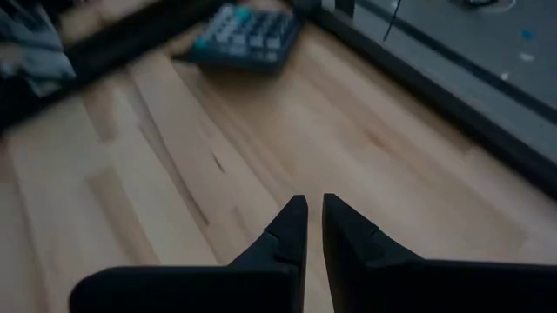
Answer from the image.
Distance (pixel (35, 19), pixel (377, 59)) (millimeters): 469
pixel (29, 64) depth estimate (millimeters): 346
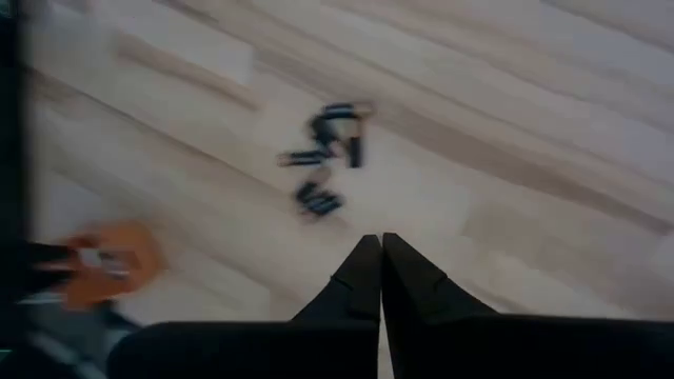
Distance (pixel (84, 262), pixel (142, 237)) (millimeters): 103
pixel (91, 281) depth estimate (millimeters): 502
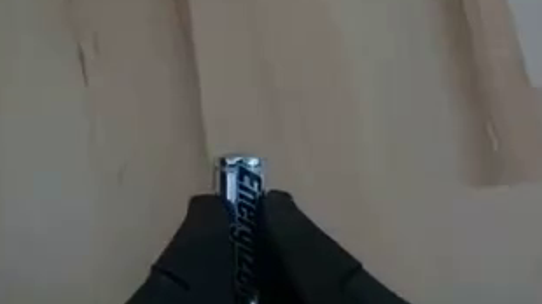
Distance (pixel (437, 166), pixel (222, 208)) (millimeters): 83
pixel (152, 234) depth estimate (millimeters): 147
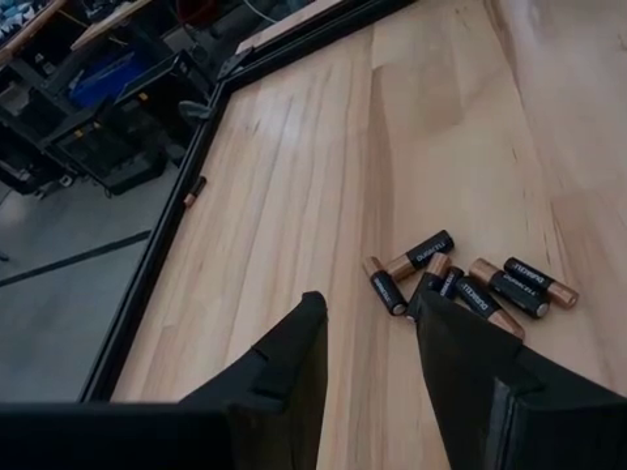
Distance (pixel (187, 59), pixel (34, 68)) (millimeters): 1490
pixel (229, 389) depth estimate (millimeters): 61
